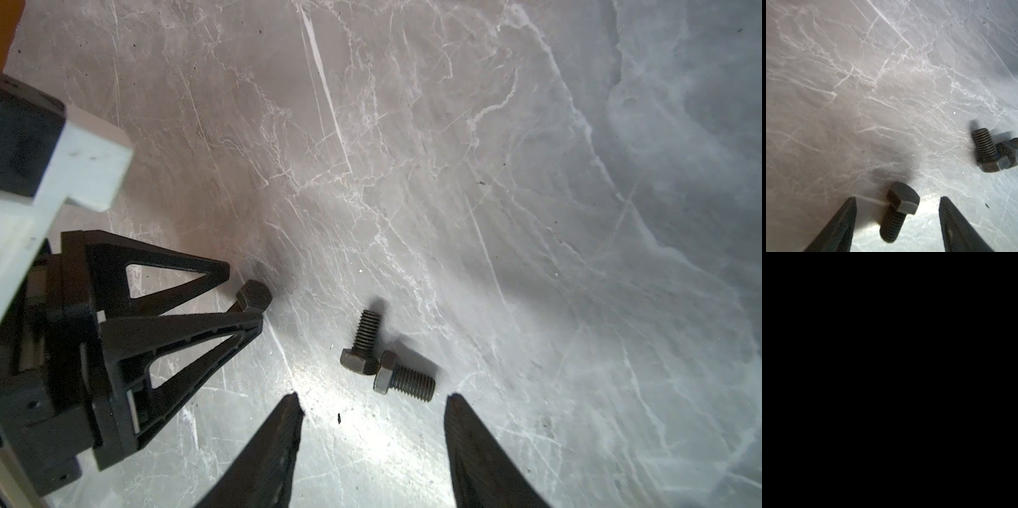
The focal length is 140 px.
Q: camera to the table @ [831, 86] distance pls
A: The table @ [831, 86] lies at roughly 0.099 metres from the camera.
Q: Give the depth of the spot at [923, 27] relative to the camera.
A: The spot at [923, 27] lies at roughly 0.118 metres from the camera.
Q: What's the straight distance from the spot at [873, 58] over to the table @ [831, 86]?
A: The segment joining the spot at [873, 58] and the table @ [831, 86] has a length of 0.036 metres.
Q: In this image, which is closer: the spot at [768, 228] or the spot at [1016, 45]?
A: Depth-wise, of the spot at [768, 228] and the spot at [1016, 45], the nearer is the spot at [768, 228].
